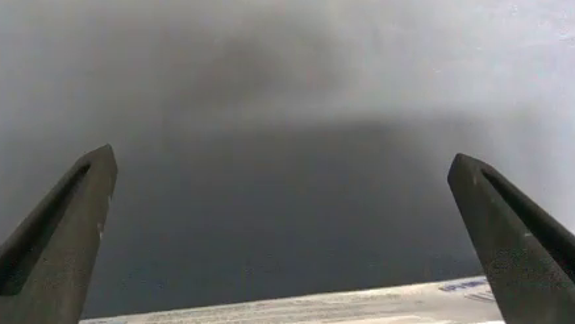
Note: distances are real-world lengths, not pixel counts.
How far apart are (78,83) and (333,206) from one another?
0.359 ft

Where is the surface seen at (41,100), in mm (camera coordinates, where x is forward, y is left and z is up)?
(157, 94, 23)

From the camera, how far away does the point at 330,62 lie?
0.596ft

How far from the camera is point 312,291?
16.0 cm

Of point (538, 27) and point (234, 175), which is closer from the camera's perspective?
point (234, 175)

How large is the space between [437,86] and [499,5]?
0.160 ft

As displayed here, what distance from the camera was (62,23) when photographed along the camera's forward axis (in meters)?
0.165

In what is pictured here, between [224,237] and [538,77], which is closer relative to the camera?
[224,237]

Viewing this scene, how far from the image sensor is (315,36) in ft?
0.600

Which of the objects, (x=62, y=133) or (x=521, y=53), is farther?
(x=521, y=53)

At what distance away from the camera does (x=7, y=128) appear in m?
0.153

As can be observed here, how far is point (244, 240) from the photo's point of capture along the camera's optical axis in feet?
0.515

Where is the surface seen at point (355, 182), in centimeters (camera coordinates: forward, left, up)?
(17.0, -2.6, -0.8)

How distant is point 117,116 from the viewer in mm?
161

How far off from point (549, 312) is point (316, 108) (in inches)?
4.40

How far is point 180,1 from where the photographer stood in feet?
0.575

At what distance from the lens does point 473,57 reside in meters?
0.194

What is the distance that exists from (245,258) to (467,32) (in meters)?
0.137

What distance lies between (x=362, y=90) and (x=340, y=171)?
0.120 feet

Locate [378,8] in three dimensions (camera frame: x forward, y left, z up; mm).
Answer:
(190, -38, 65)

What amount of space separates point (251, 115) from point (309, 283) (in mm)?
69
